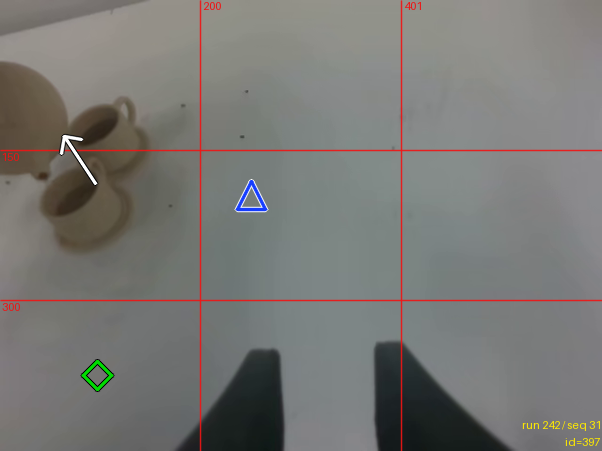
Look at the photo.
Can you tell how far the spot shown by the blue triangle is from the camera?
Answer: 19.5 in
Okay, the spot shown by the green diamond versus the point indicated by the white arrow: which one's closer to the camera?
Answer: the spot shown by the green diamond
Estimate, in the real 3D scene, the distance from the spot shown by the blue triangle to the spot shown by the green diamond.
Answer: 7.5 in
